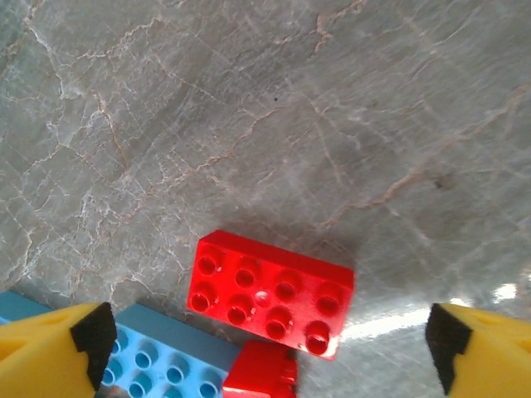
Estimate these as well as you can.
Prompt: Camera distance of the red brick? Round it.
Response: about 13 centimeters

